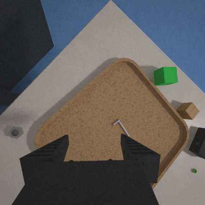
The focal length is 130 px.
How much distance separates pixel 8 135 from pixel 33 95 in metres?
0.09

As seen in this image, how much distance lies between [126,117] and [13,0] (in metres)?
0.55

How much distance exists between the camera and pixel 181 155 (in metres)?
0.33

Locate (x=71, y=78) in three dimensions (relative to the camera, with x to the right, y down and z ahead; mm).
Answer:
(-66, -51, 281)

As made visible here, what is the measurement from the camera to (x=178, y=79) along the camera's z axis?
0.34 meters

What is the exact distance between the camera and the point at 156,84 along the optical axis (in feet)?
1.04

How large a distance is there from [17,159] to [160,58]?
1.285 feet

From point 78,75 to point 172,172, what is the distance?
0.33 m

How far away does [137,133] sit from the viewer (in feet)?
1.00

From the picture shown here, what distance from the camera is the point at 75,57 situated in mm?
285

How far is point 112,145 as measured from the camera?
0.29m

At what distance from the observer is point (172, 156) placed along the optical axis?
314 mm

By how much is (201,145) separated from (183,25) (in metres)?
1.33

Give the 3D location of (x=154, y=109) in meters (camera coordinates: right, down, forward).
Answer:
(0.128, 0.017, 0.318)

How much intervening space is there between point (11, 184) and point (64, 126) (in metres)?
0.14

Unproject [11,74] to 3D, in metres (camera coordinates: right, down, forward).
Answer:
(-0.510, -0.157, 0.742)

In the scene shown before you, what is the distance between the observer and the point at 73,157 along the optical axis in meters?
0.27

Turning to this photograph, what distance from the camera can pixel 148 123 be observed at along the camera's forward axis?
312mm
